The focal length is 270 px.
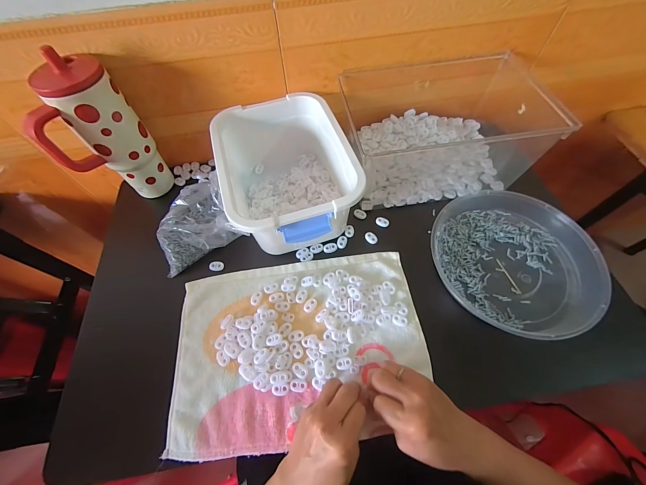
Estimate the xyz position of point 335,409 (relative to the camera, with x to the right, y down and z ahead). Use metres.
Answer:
(0.013, 0.178, 0.291)

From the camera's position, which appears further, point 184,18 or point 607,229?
point 607,229

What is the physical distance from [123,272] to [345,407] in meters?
0.450

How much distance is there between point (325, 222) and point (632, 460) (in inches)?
29.21

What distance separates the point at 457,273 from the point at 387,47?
1.225ft

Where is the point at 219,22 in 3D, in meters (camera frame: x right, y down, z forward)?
(-0.142, -0.303, 0.375)

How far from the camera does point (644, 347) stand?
3.111 feet

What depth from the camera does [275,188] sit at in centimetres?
50.6

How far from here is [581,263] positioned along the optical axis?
411mm

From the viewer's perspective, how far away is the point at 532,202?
0.451 m

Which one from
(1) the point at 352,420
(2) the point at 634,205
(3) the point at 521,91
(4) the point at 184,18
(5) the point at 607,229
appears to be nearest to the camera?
(1) the point at 352,420

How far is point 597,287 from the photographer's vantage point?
0.384 meters

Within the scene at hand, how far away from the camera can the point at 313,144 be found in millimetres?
526

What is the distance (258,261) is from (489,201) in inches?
16.17

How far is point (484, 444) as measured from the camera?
0.289 m

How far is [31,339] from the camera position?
911 mm

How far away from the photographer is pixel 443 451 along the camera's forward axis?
27.5cm

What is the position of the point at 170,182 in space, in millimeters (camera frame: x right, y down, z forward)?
(-295, -117, 528)

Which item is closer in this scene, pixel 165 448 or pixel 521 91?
pixel 165 448

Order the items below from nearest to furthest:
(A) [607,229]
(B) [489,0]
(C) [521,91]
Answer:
(B) [489,0]
(C) [521,91]
(A) [607,229]

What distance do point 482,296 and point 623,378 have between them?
3.770 ft

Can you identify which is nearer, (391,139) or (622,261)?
(391,139)

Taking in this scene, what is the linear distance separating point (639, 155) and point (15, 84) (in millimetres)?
1147
